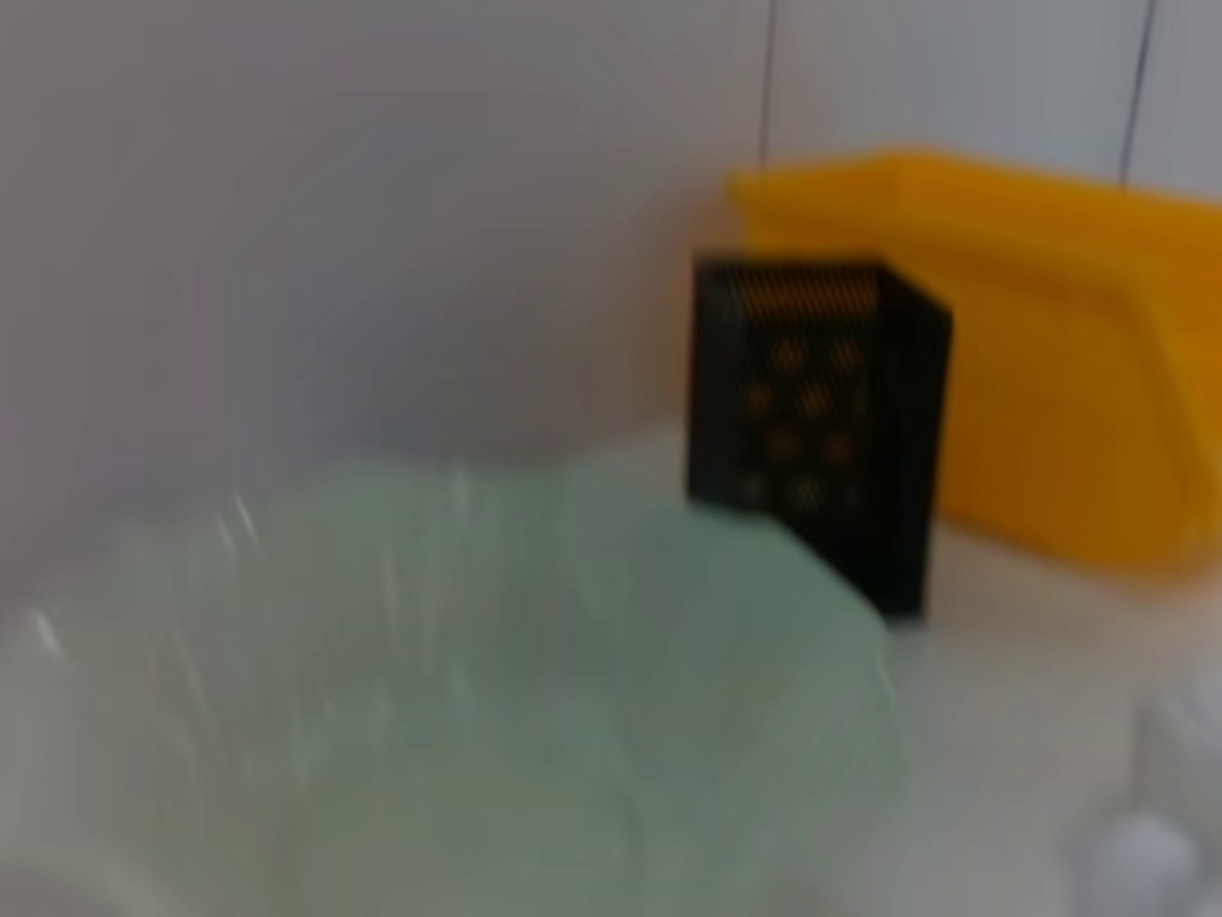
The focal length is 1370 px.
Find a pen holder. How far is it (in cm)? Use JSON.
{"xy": [812, 421], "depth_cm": 44.3}
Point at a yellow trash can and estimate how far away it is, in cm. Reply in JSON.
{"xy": [1099, 378], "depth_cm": 49.5}
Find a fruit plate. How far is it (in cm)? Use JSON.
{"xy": [740, 603], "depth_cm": 39.3}
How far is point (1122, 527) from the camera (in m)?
0.506
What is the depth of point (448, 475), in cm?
42.4
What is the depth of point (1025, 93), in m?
0.837
